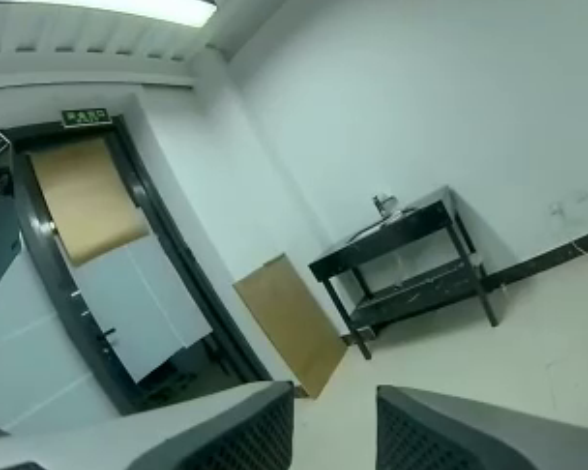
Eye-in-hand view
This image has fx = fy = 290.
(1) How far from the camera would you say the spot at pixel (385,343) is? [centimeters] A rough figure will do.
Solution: 201 cm
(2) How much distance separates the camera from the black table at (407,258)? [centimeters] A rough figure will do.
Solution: 197 cm
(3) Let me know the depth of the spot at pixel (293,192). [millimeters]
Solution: 2251 mm
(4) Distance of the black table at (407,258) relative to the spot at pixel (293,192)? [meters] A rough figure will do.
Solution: 0.99 m
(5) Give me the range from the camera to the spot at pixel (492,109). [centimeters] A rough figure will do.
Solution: 144 cm
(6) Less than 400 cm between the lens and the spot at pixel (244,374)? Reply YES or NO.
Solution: YES
